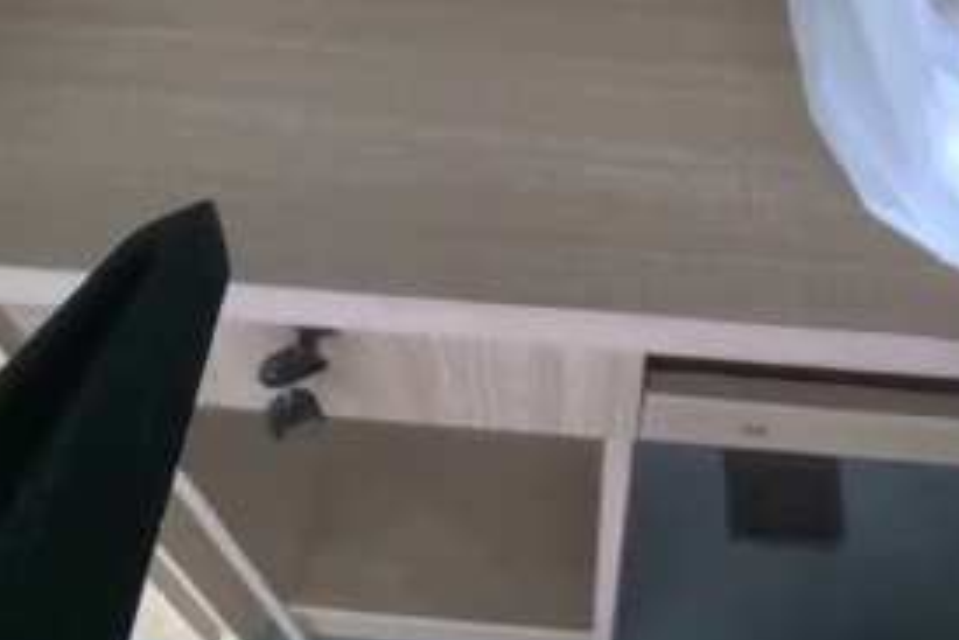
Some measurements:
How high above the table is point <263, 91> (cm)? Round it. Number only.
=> 0
